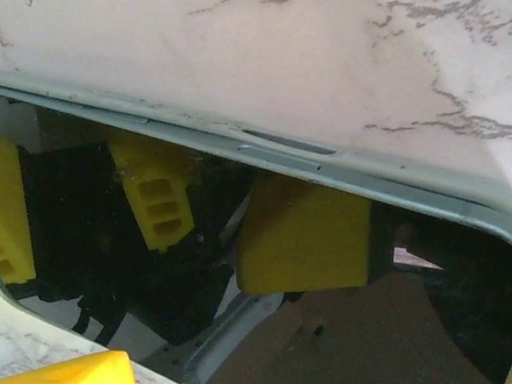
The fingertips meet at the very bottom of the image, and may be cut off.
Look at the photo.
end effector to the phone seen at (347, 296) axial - 1 cm
